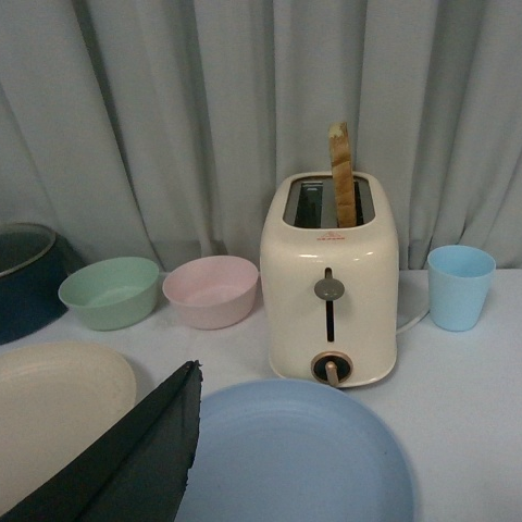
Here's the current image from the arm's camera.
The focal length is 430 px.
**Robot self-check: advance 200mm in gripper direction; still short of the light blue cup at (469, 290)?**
Yes.

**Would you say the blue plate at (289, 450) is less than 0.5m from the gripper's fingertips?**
Yes.

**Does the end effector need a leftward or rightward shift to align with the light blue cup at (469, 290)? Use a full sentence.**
The side of the gripper that the light blue cup at (469, 290) is on is the right.

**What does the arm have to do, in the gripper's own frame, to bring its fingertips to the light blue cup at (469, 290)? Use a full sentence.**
The TCP reaches the light blue cup at (469, 290) after a tool-frame translation of 147mm right, 189mm down and 319mm forward.

